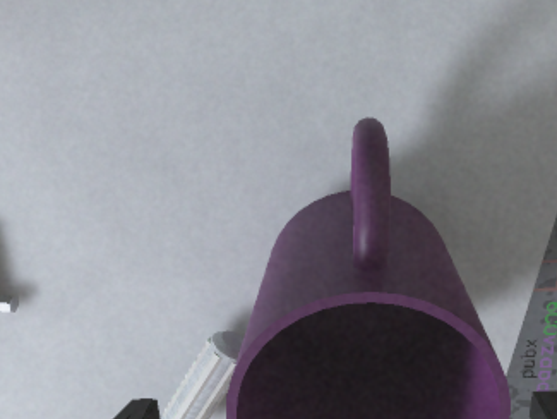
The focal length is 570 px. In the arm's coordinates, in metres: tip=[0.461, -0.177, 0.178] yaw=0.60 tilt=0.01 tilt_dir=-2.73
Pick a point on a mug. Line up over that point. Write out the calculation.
Mug: pixel (365, 370)
Going straight down, the gripper lands at: (343, 238)
Gap right in the picture ≈ 0.008 m
Gap up in the picture ≈ -0.058 m
Picture right, in the arm's axes = (cos(yaw), sin(yaw)) = (cos(0.60), sin(0.60)) = (0.825, 0.565)
Picture up, in the arm's axes = (-sin(yaw), cos(yaw)) = (-0.565, 0.825)
Move = gap right × picture right + gap up × picture up = 0.008 × (0.825, 0.565) + (-0.058) × (-0.565, 0.825) = (0.039, -0.043) m
Target = tip + move = (0.461, -0.177) + (0.039, -0.043) = (0.500, -0.220) m
Length of the move = √(0.039² + (-0.043)²) = 0.058 m
Already lined up (within 0.02 m)? 0.058 ≥ 0.02, so no
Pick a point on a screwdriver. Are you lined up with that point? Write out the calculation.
Screwdriver: pixel (196, 399)
Going straight down, the gripper lands at: (343, 238)
Gap right in the picture ≈ -0.068 m
Gap up in the picture ≈ -0.070 m
Picture right, in the arm's axes = (cos(yaw), sin(yaw)) = (cos(0.60), sin(0.60)) = (0.825, 0.565)
Picture up, in the arm's axes = (-sin(yaw), cos(yaw)) = (-0.565, 0.825)
Move = gap right × picture right + gap up × picture up = -0.068 × (0.825, 0.565) + (-0.070) × (-0.565, 0.825) = (-0.017, -0.096) m
Target = tip + move = (0.461, -0.177) + (-0.017, -0.096) = (0.444, -0.273) m
Length of the move = √((-0.017)² + (-0.096)²) = 0.097 m
Lined up (within 0.02 m)? 0.097 ≥ 0.02, so no
